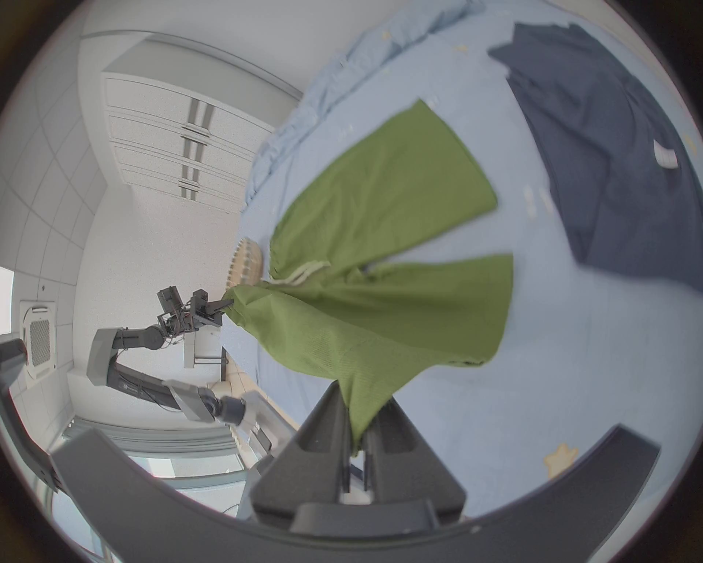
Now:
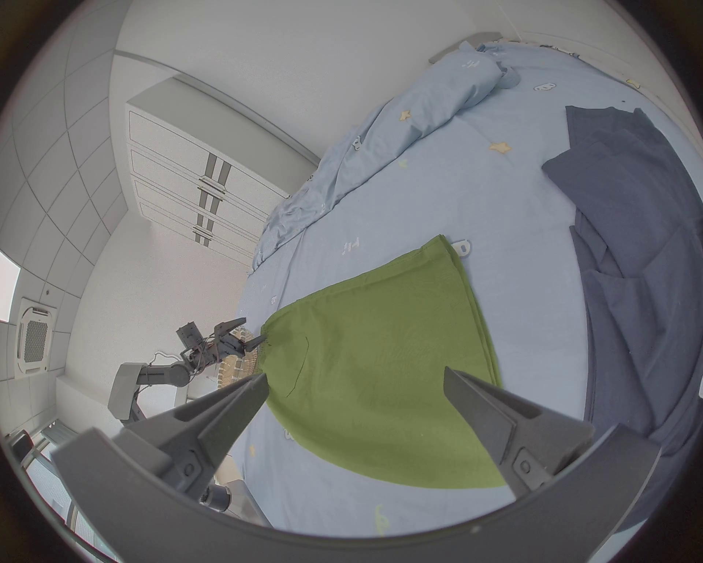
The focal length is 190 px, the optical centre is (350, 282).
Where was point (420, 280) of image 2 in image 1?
[404, 126]
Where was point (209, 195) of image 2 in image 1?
[193, 142]
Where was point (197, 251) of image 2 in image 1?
[185, 207]
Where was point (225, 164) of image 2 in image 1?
[208, 106]
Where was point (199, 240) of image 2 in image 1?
[185, 194]
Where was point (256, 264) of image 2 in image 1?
[249, 197]
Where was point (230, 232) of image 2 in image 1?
[217, 178]
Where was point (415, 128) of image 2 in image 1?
[394, 43]
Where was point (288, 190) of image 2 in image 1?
[275, 124]
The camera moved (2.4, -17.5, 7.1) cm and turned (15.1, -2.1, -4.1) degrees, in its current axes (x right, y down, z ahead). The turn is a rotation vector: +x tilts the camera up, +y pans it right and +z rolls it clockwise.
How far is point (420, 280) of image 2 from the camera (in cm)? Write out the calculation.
Same point in image 1: (404, 126)
Lens distortion: too large to triangulate
Depth by eye: about 23.8 cm
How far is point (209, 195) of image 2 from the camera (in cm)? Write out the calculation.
Same point in image 1: (193, 142)
Lens distortion: too large to triangulate
Depth by eye: about 127.3 cm
